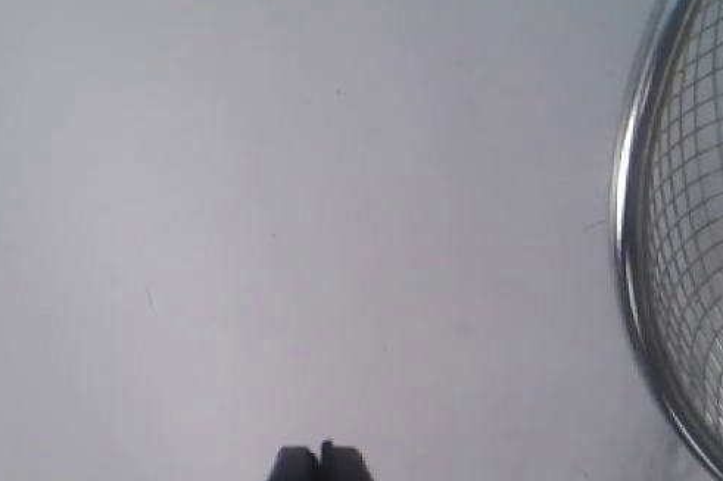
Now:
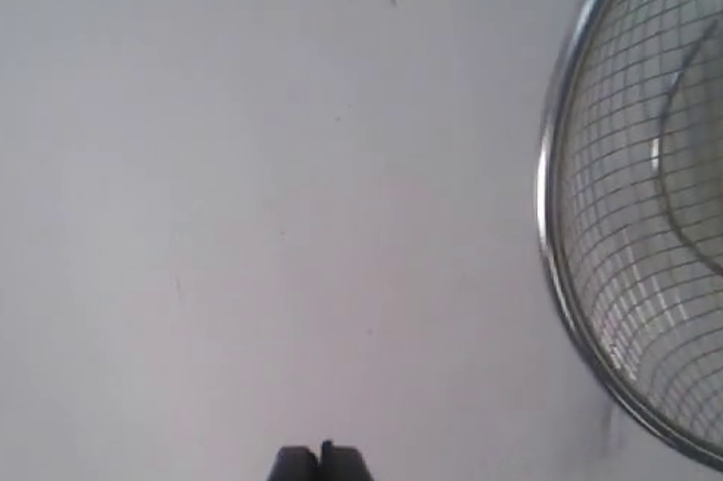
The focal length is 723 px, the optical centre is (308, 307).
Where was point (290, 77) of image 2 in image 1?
[277, 43]
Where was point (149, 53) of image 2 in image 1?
[93, 17]
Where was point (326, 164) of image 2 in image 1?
[326, 153]
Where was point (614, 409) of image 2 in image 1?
[678, 438]
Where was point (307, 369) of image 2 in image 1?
[310, 397]
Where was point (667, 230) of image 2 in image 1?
out of view
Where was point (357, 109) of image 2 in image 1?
[364, 82]
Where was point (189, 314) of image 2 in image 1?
[166, 336]
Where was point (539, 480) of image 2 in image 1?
out of view
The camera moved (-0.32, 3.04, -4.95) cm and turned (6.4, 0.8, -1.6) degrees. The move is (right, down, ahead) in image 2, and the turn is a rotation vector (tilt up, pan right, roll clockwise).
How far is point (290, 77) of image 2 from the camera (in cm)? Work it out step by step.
In image 1: (277, 43)
Lens distortion: small
Corrected for the turn = (277, 43) rotated by (-6.4, -0.8, 1.6) degrees = (274, 130)
Parallax in y = 130 - 77 = 53 px
Pixels from centre = 130 - 307 = -177 px
Depth = (focal length * move down - pixels from centre * move ahead) / parallax = (723 * 3.04 - (-177) * (-4.95)) / 53 = (2197.92 - 876.15) / 53 = 1321.77 / 53 = 24.9 cm
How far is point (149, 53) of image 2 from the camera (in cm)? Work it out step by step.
In image 1: (93, 17)
Lens distortion: small
Corrected for the turn = (93, 17) rotated by (-6.4, -0.8, 1.6) degrees = (97, 100)
Parallax in x = 97 - 149 = -52 px
Pixels from centre = 97 - 308 = -211 px
Depth = (focal length * move right - pixels from centre * move ahead) / parallax = (723 * (-0.32) - (-211) * (-4.95)) / (-52) = (-231.36 - 1044.45) / (-52) = -1275.81 / (-52) = 24.5 cm
